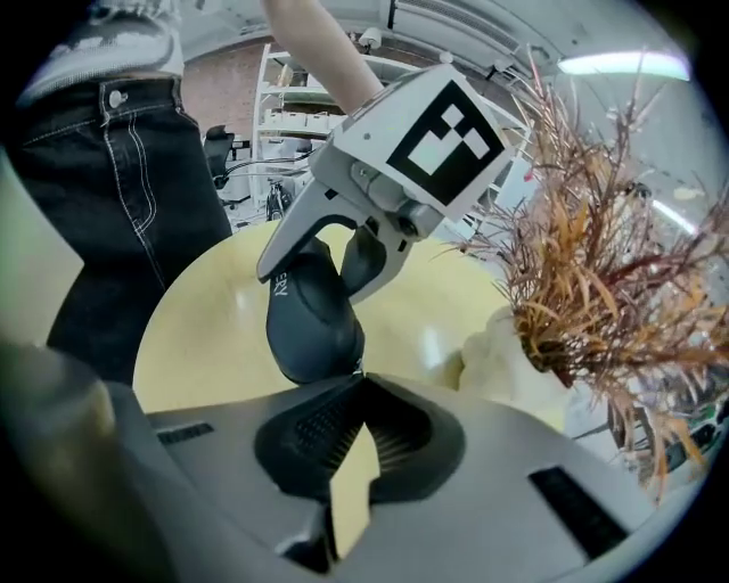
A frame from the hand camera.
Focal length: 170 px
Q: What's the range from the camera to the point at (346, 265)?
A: That's 19.1cm.
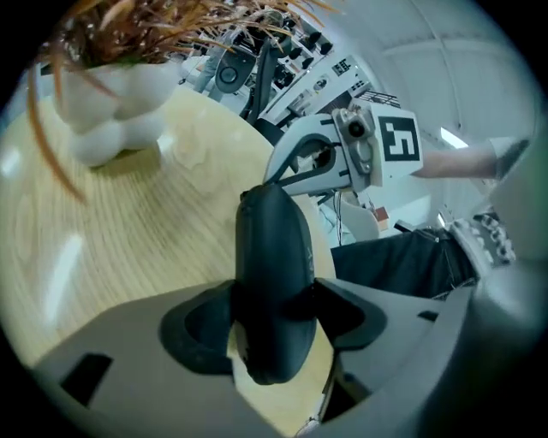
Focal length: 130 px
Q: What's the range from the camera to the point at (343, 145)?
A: That's 12.6cm.
